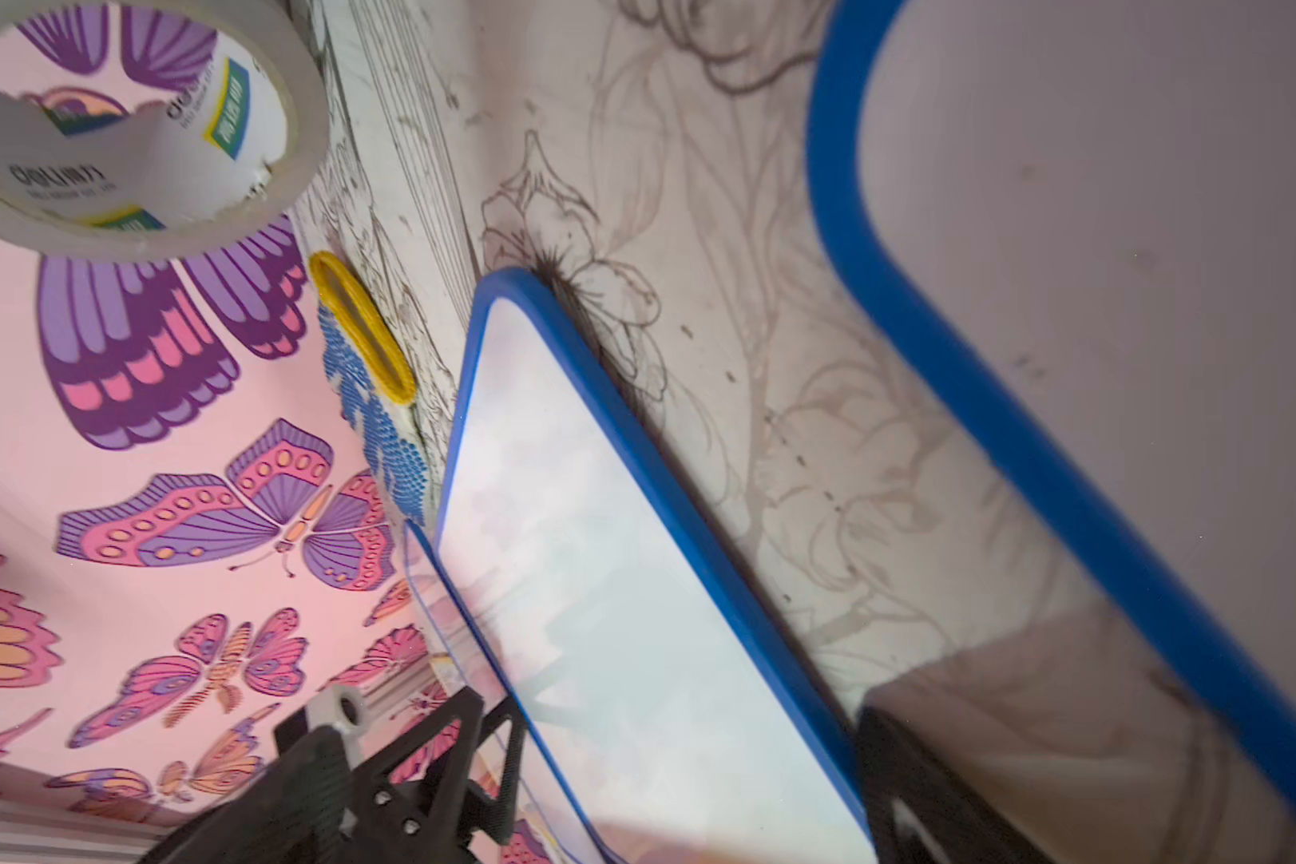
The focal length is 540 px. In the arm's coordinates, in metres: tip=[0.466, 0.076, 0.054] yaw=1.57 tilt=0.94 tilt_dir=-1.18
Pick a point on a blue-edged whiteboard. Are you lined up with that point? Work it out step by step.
Blue-edged whiteboard: at (1095, 165)
Going straight down, the gripper lands at: (735, 640)
Offset right in the picture ~ 0.014 m
Offset up in the picture ~ 0.088 m
Picture right, in the arm's axes = (cos(yaw), sin(yaw)) = (cos(1.57), sin(1.57)) = (0.001, 1.000)
Picture up, in the arm's axes = (-sin(yaw), cos(yaw)) = (-1.000, 0.001)
Move = offset right * picture right + offset up * picture up = 0.014 * (0.001, 1.000) + 0.088 * (-1.000, 0.001) = (-0.088, 0.014) m
New position = tip + move = (0.466, 0.076) + (-0.088, 0.014) = (0.378, 0.090) m
Distance to move = sqrt((-0.088)**2 + 0.014**2) = 0.089 m
Lined up (within 0.02 m)? 0.089 >= 0.02, so no
